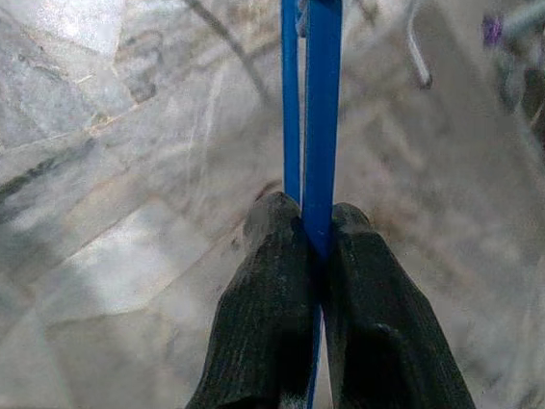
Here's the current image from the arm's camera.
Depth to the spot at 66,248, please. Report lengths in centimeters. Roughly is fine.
69 centimeters
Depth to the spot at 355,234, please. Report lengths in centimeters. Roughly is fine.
7 centimeters
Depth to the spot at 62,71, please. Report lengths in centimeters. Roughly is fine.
72 centimeters
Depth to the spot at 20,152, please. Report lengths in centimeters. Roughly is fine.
68 centimeters
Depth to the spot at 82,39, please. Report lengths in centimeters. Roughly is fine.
74 centimeters
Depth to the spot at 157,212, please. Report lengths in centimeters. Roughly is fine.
76 centimeters
